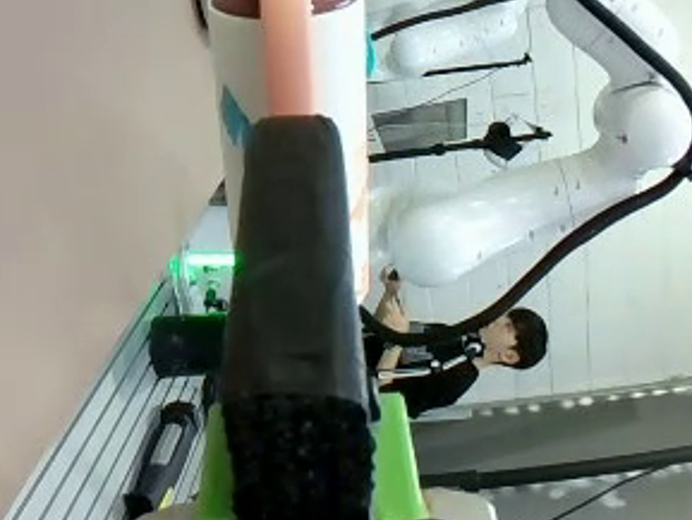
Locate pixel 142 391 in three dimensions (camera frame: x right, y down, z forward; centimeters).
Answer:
(-24.1, 15.8, 100.2)

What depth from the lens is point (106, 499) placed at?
846mm

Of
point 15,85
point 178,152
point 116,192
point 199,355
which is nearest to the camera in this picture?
point 15,85

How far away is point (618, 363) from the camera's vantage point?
4.851 meters

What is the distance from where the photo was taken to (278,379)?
0.355 ft

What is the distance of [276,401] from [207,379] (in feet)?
3.309

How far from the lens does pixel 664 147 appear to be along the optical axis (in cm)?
97.7

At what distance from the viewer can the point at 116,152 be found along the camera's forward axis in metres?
0.593

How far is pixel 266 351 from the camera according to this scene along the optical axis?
0.368ft

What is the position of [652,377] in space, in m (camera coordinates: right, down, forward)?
(1.812, 0.695, 4.865)

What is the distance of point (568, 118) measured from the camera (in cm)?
419.2

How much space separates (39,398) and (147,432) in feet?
1.884

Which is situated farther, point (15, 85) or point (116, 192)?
point (116, 192)

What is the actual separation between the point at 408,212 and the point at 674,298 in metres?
3.949

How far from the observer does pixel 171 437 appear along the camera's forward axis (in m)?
1.009

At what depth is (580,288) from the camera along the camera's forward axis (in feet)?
15.419

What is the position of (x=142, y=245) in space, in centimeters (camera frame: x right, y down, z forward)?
(-15.3, -1.0, 63.7)

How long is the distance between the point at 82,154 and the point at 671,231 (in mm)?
4450

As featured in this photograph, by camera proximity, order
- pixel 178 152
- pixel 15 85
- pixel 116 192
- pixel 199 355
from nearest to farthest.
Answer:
pixel 15 85, pixel 116 192, pixel 178 152, pixel 199 355

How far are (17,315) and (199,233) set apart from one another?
73.4 cm

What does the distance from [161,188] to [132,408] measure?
365mm

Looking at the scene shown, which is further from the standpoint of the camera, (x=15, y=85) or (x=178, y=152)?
(x=178, y=152)
